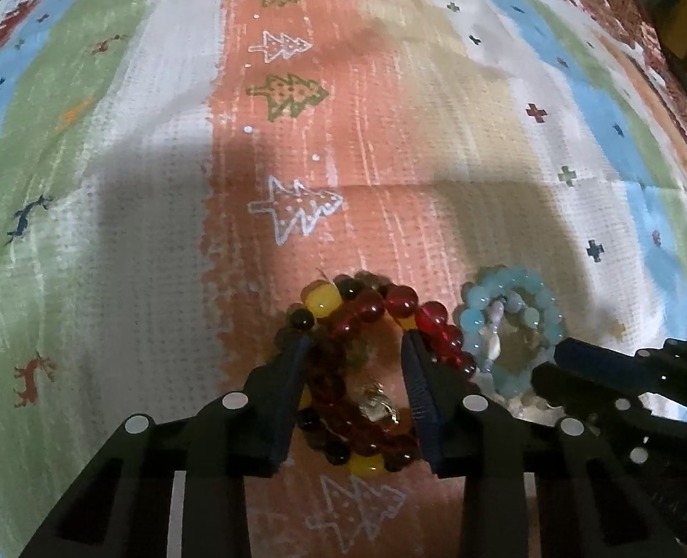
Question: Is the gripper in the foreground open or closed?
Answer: The gripper is open, with a gap between its two black fingers.

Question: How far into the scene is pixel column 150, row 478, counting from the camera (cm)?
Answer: ~5.4 cm

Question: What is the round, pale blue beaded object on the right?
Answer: It is a beaded bracelet.

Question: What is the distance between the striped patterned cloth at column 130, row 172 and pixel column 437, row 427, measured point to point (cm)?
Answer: ~16.1 cm

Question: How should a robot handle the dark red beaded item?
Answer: Grip gently and lift without pulling.

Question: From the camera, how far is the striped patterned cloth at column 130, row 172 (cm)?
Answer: ~12.9 cm

